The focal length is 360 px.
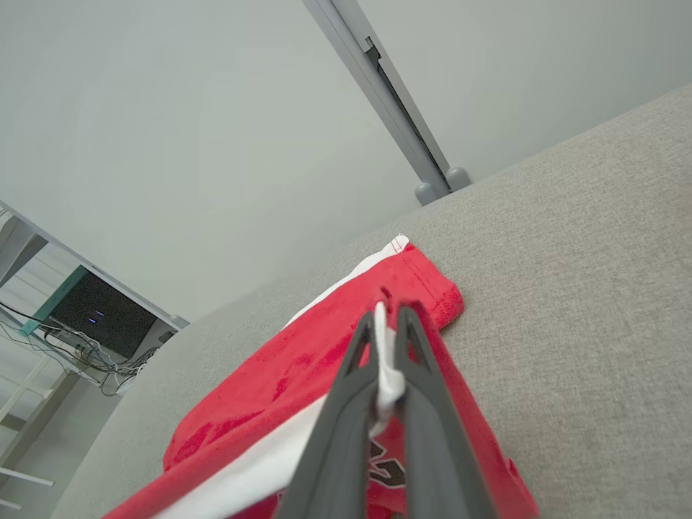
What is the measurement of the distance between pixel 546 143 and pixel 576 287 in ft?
1.75

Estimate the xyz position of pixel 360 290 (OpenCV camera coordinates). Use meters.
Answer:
(0.012, 0.028, 0.316)

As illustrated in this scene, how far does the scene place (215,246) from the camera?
994mm

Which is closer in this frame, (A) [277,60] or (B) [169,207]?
(A) [277,60]

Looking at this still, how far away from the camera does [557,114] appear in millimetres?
591

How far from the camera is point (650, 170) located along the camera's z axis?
0.729 ft

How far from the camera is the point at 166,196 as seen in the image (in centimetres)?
91.0

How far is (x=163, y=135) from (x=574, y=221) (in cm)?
81.0

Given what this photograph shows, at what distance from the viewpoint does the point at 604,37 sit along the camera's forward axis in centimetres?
50.6

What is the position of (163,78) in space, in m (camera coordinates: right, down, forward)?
(-0.336, -0.334, 0.713)

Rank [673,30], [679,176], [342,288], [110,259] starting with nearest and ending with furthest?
[679,176] → [342,288] → [673,30] → [110,259]

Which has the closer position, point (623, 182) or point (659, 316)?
point (659, 316)

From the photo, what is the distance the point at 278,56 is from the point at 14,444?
9.980 feet

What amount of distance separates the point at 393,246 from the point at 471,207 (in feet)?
0.27

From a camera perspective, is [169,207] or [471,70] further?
[169,207]

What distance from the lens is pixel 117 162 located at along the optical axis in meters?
0.87

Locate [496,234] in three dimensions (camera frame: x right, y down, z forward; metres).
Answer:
(0.120, -0.020, 0.275)

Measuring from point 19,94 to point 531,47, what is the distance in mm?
993

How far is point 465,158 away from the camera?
0.68 m

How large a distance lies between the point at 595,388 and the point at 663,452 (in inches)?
1.41

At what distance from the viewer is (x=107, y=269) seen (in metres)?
1.16

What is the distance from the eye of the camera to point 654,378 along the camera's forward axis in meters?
0.14

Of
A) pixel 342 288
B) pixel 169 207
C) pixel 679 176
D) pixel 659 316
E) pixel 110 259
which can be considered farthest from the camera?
pixel 110 259
